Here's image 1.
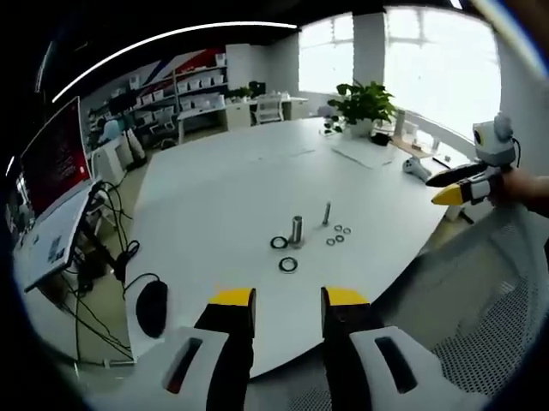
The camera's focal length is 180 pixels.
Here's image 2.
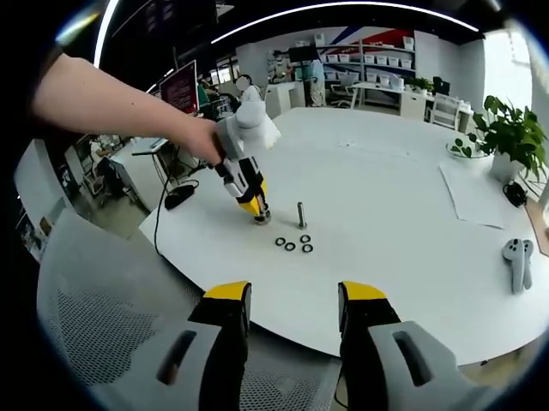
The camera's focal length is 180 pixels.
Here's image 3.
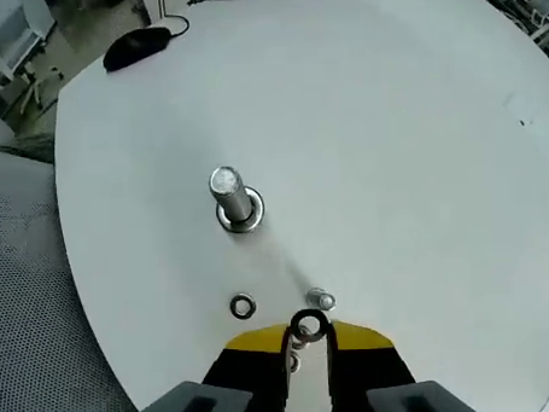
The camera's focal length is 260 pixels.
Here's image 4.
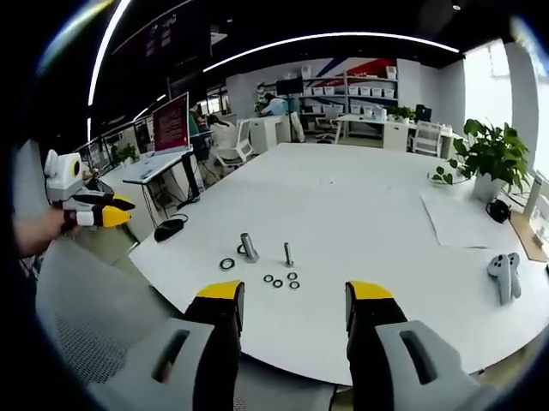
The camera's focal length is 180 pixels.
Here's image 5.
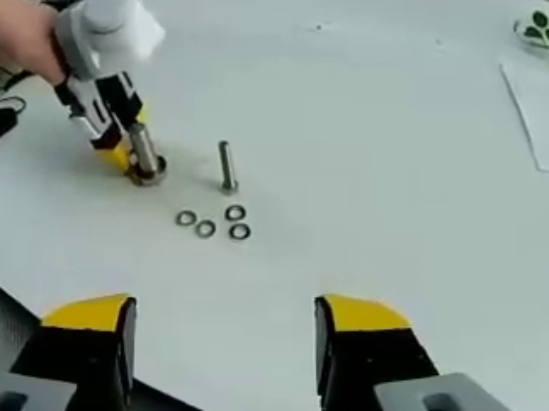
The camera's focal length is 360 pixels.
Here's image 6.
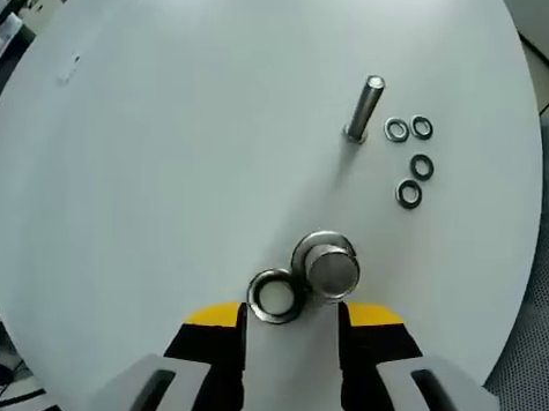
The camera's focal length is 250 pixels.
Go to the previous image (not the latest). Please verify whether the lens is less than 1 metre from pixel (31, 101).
Yep

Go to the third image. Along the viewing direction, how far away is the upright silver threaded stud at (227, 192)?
0.14 metres

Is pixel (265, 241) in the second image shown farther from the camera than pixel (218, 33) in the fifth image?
Nope

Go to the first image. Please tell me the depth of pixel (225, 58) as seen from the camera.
3.68 metres

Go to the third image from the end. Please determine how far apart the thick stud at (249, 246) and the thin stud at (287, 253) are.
0.08 metres

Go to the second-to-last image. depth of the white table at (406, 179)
0.36 metres

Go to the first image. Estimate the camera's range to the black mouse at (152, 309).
0.22 metres

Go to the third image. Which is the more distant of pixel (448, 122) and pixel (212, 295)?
Pixel (448, 122)

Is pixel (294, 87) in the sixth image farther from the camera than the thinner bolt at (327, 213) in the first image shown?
Nope

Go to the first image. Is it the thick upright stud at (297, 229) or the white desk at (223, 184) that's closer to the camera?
The thick upright stud

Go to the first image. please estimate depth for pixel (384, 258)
0.33 metres

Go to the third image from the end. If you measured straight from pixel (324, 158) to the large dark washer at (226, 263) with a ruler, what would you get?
0.72 metres

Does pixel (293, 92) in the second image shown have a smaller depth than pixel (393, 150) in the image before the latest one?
Nope

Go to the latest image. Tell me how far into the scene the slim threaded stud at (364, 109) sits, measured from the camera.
0.12 metres

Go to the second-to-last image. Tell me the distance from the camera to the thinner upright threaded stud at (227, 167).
0.33 metres

